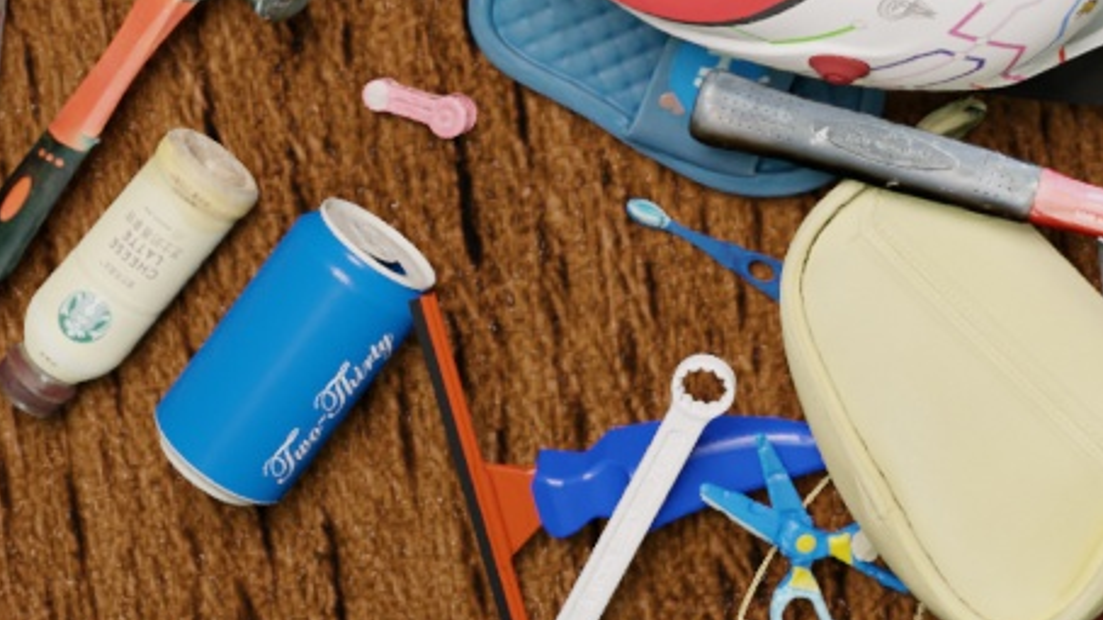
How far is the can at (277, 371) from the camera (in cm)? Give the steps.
Opposite edges: (389, 225), (193, 485)
Physical size ~ 16.3 cm
Size in pixels = sqrt((389 - 193)**2 + (485 - 225)**2) = 326 px
Focal length ~ 2230 px
Depth = focal length * physical size / size in pixels = 2230 * 16.3 / 326 = 111.5 cm
